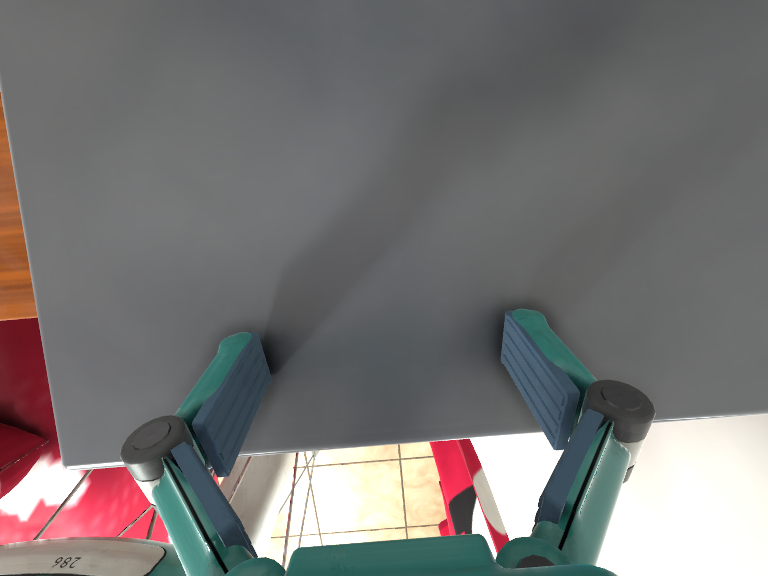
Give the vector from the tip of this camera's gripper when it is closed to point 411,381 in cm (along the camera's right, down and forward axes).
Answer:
(1.2, 1.7, 0.6)

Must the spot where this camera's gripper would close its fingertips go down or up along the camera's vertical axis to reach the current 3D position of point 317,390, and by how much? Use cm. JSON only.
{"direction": "down", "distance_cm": 2.1}

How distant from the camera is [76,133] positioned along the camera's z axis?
0.133 m

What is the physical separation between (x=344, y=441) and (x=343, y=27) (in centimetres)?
16.9

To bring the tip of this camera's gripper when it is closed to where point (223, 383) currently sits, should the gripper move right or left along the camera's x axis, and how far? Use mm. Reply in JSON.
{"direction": "left", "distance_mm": 50}

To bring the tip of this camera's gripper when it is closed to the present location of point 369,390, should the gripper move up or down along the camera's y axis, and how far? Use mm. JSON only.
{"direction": "down", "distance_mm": 20}

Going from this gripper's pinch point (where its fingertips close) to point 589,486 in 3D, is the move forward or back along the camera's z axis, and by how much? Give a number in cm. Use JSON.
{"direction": "back", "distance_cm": 6.6}

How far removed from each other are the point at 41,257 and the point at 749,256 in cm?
29.3

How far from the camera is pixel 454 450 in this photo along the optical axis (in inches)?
41.13

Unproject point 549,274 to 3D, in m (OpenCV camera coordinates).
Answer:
(0.069, -0.006, 0.136)

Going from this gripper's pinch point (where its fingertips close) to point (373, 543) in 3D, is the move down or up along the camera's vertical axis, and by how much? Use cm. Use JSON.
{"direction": "down", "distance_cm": 1.8}

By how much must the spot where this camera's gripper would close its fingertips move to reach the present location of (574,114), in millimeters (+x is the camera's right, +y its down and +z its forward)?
(76, -93, -3)

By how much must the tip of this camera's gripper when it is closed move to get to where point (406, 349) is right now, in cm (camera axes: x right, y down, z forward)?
(1.0, 0.3, 0.5)

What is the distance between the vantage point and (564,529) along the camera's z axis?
0.066 meters

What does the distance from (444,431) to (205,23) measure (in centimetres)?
19.2

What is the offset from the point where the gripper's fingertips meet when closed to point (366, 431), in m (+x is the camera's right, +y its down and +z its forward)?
(-0.007, 0.039, 0.007)

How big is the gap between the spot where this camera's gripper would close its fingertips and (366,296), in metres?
0.021

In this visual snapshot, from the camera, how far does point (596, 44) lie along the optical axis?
13.0 centimetres

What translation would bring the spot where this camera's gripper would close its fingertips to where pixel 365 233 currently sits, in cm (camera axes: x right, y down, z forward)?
(-0.7, -4.6, 0.1)

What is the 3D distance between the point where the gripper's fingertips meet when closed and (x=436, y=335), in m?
0.023
